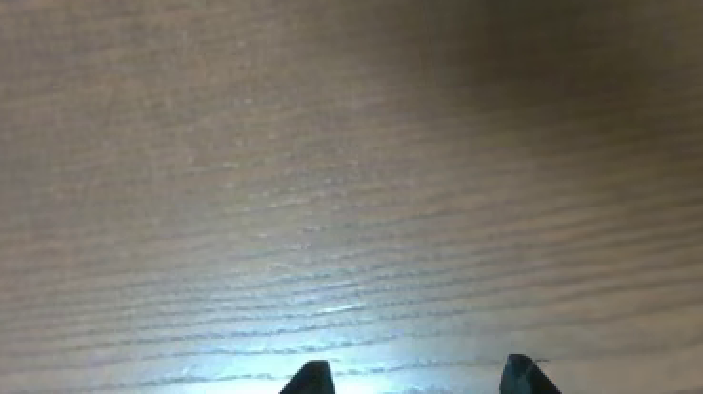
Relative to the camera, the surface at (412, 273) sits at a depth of 0.225 m.
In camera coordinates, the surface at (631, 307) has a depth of 0.217 m.
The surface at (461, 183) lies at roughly 0.222 m from the camera.
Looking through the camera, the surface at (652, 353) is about 0.217 m away.
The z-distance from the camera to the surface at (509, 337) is 0.222 m.
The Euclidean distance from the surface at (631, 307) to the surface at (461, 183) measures 0.077 m.
